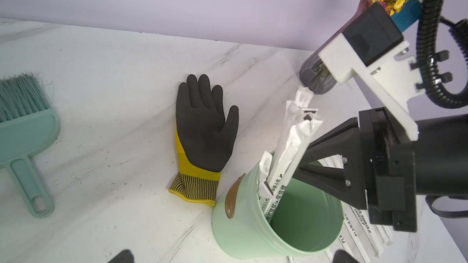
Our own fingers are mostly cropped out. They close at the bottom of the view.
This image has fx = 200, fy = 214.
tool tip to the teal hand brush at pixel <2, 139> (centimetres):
33.9
